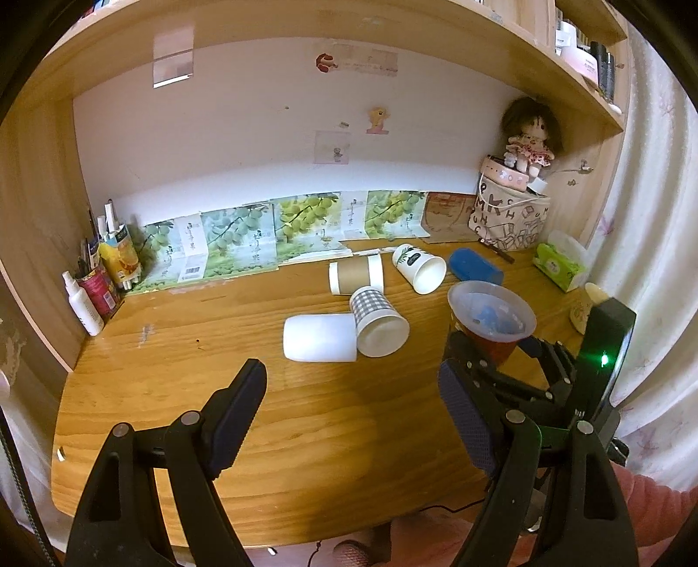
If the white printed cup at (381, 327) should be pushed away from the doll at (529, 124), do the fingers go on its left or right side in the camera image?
Right.
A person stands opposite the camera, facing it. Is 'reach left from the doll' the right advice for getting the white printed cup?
No.
